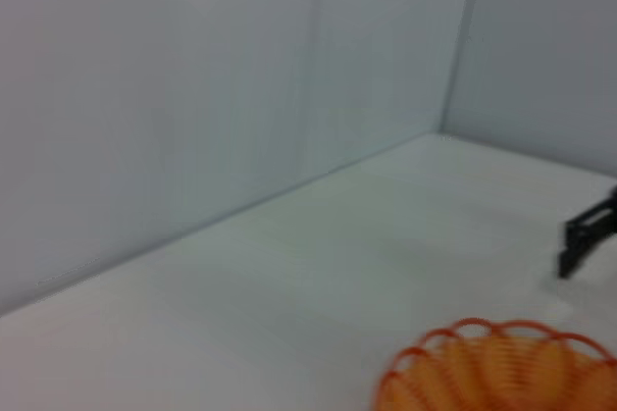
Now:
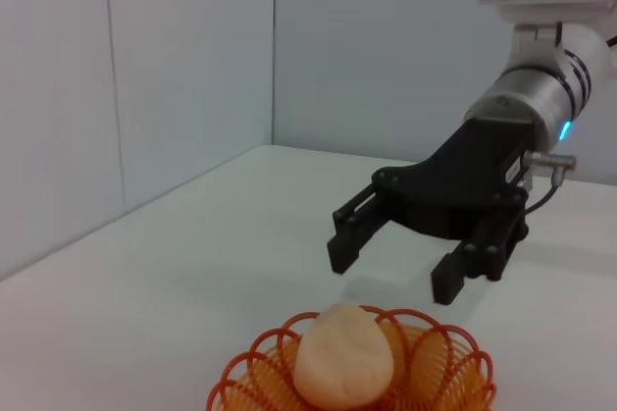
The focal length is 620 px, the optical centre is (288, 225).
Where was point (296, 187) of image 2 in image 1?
[463, 183]
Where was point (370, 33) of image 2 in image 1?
[571, 32]
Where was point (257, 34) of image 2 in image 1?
[449, 21]
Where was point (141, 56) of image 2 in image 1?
[337, 38]
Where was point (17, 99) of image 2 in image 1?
[227, 71]
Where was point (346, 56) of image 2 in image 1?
[539, 53]
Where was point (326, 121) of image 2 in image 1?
[505, 118]
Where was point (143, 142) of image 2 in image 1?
[323, 120]
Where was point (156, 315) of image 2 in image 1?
[319, 289]
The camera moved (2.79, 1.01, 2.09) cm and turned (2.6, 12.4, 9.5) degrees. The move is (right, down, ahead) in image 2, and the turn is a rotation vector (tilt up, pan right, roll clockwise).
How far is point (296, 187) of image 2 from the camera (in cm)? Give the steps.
Match in image 1: (463, 183)
Lens distortion: small
With the camera's turn undone = (463, 183) rotated by (-2.6, -12.4, -9.5) degrees = (318, 196)
Shift in x = 318 - 296 = 22 px
Pixels from centre = 318 - 288 = 30 px
Depth = (focal length * move right - pixels from centre * move ahead) / shift = (620 * 2.79 - 30 * 2.09) / 22 = (1729.8 - 62.7) / 22 = 1667.1 / 22 = 75.8 cm
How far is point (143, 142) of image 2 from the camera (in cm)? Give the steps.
Match in image 1: (323, 120)
Lens distortion: small
With the camera's turn undone = (323, 120) rotated by (-2.6, -12.4, -9.5) degrees = (173, 154)
Shift in x = 173 - 143 = 30 px
Pixels from centre = 173 - 288 = -115 px
Depth = (focal length * move right - pixels from centre * move ahead) / shift = (620 * 2.79 - (-115) * 2.09) / 30 = (1729.8 - (-240.35)) / 30 = 1970.15 / 30 = 65.7 cm
